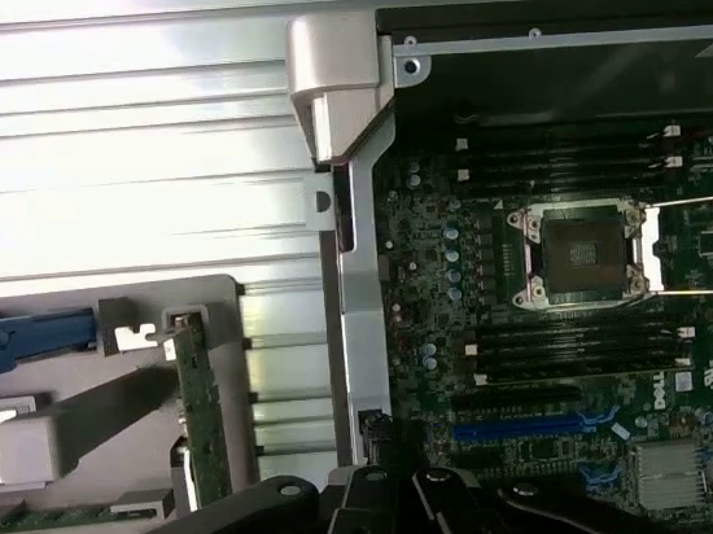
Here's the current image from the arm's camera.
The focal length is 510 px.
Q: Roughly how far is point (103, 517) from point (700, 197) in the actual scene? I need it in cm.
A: 47.1 cm
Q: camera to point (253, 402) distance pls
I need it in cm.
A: 37.3 cm
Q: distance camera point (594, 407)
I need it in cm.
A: 35.2 cm
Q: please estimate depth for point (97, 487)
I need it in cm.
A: 36.4 cm
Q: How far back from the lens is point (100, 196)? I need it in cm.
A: 37.4 cm
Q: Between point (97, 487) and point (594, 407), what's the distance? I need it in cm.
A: 36.1 cm
